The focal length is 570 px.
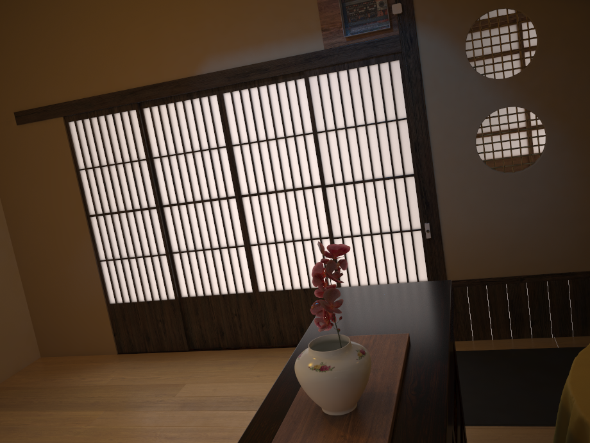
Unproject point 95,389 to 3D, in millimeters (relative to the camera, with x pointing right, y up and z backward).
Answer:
(-1461, -1230, -4174)

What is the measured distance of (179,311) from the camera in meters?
4.56

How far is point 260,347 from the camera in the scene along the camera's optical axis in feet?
14.6

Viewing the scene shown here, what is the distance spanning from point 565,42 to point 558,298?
1615 millimetres

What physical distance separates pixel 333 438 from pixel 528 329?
2944mm

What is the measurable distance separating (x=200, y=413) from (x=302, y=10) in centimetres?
269

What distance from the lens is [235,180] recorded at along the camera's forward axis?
13.8 ft

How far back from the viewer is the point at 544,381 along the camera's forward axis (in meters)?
3.27

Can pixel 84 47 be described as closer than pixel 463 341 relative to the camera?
No

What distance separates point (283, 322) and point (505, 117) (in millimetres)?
10993

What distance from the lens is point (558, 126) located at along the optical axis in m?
3.51

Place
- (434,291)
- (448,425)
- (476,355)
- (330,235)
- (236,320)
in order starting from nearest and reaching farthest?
(448,425) < (434,291) < (476,355) < (330,235) < (236,320)

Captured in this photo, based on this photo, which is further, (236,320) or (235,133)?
(235,133)

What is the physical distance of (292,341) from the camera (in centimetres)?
439

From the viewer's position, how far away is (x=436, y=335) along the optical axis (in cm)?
179

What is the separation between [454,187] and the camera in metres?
3.76

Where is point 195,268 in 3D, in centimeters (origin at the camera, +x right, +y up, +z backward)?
(-118, -56, -679)

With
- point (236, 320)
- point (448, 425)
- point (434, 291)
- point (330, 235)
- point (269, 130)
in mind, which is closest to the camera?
point (448, 425)

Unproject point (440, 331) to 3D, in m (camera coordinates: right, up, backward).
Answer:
(0.46, -0.35, -1.81)

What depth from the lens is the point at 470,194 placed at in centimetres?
374

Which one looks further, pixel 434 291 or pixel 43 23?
pixel 43 23

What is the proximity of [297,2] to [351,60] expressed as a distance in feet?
1.74

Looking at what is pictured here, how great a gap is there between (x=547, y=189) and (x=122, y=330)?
3440 millimetres
